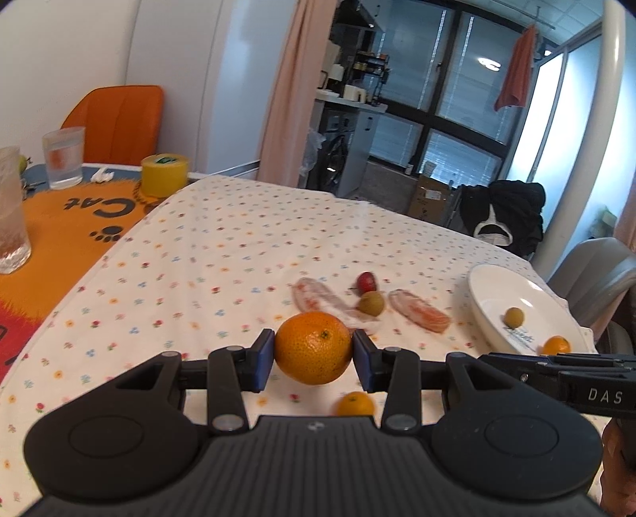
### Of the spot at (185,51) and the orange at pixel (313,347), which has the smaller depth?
the orange at pixel (313,347)

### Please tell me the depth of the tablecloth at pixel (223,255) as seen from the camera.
31.3 centimeters

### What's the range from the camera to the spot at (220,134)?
88.6 centimeters

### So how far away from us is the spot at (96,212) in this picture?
32.9 centimeters

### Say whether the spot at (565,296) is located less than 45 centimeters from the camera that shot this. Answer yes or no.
no

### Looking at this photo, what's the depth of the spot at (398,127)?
258.4 centimeters

